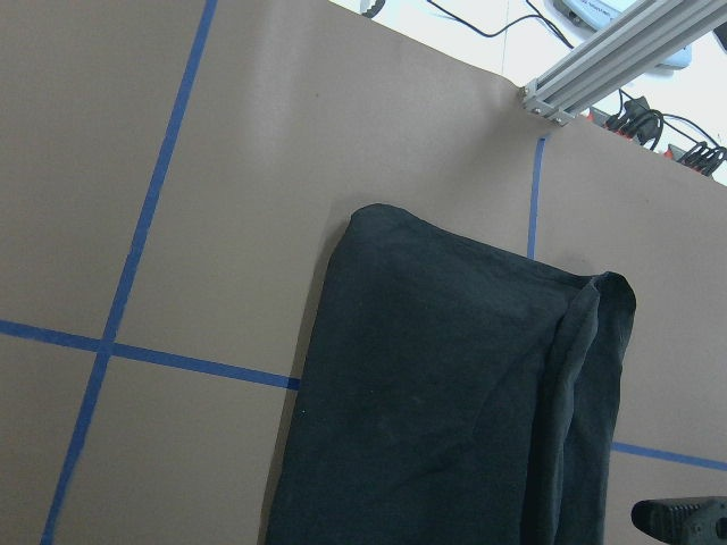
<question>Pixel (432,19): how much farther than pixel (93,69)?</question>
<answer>Roughly 0.314 meters farther from the camera.</answer>
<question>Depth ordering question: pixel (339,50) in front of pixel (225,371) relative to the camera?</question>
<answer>no</answer>
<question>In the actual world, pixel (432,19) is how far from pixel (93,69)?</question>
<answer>Roughly 0.495 meters in a straight line.</answer>
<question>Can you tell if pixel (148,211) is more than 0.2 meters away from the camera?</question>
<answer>yes</answer>
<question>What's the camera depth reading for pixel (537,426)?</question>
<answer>It's 0.543 meters away.</answer>
